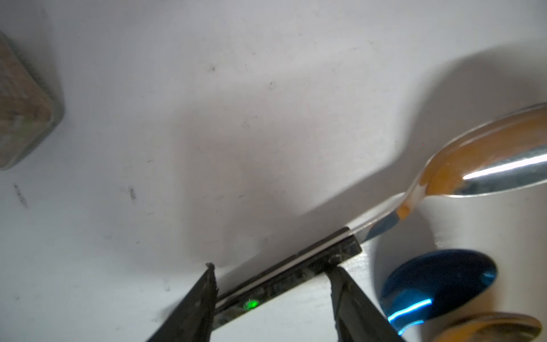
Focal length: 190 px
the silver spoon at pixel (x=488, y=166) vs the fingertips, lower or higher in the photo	higher
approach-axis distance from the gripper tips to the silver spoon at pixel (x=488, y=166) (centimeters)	1.0
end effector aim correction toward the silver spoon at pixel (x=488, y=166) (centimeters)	9.2 to the right, 5.2 up
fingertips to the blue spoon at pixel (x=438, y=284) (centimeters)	7.2
